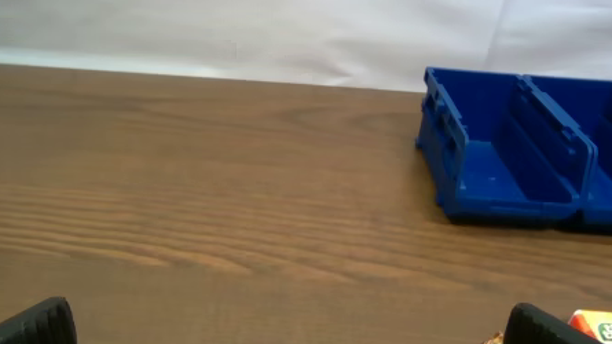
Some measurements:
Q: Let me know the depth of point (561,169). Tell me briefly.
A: Looks like 14.8 in.
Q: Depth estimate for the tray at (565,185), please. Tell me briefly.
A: Approximately 14.5 in.
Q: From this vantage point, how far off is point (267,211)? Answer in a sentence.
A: The camera is 15.2 in from point (267,211).
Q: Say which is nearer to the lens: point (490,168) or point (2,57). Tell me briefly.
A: Should be point (490,168).
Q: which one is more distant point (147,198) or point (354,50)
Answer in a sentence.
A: The more distant is point (354,50).
